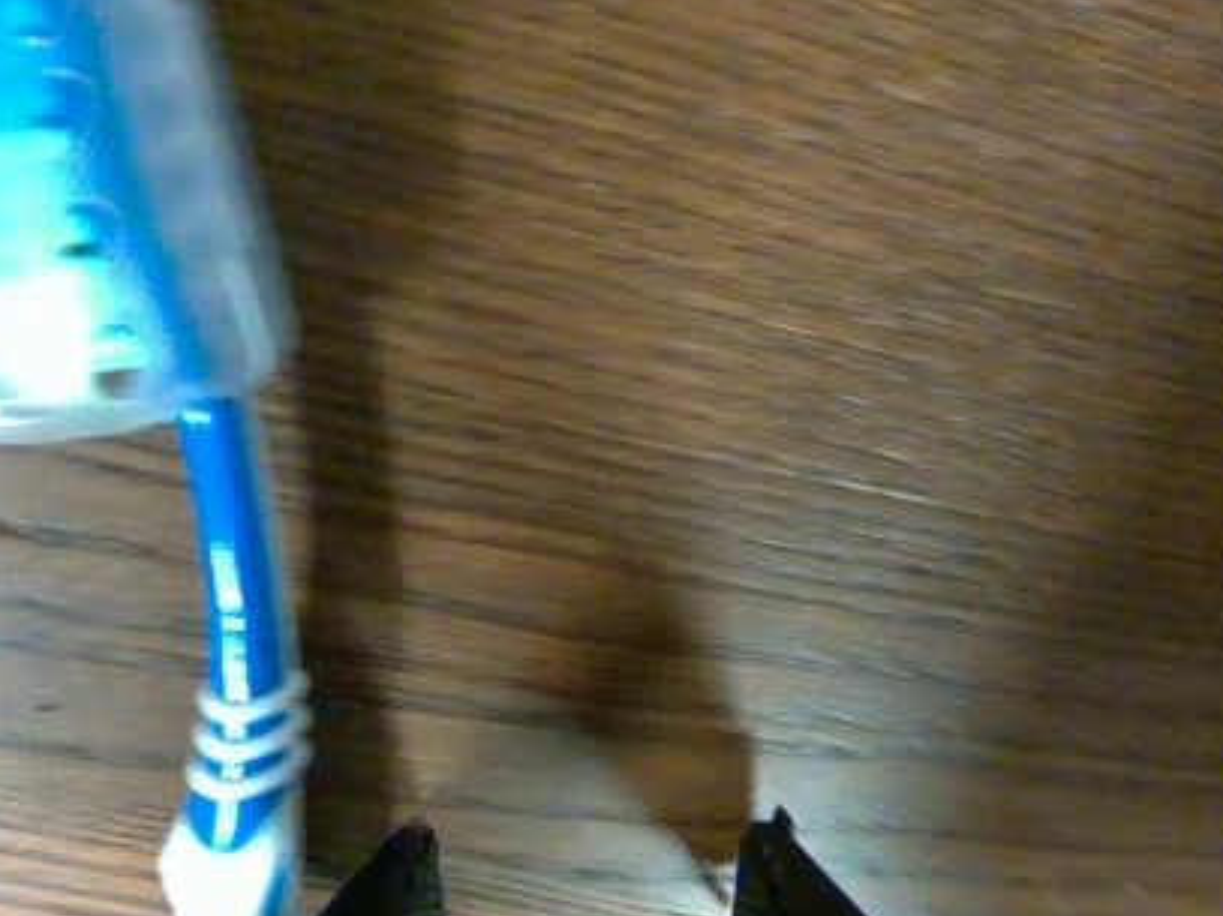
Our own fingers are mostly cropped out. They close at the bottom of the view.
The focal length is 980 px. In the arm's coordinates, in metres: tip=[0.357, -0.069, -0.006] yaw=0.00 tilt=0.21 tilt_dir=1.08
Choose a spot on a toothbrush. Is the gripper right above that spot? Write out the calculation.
Toothbrush: pixel (25, 109)
Going straight down, the gripper lands at: (584, 848)
Offset right in the picture ≈ -0.037 m
Offset up in the picture ≈ 0.067 m
Picture right, in the arm's axes = (cos(yaw), sin(yaw)) = (cos(0.00), sin(0.00)) = (1.000, 0.000)
Picture up, in the arm's axes = (-sin(yaw), cos(yaw)) = (0.000, 1.000)
Move = offset right · picture right + offset up · picture up = -0.037 · (1.000, 0.000) + 0.067 · (0.000, 1.000) = (-0.037, 0.067) m
New position = tip + move = (0.357, -0.069) + (-0.037, 0.067) = (0.320, -0.002) m
Distance to move = √((-0.037)² + 0.067²) = 0.077 m
Lined up (within 0.02 m)? 0.077 ≥ 0.02, so no
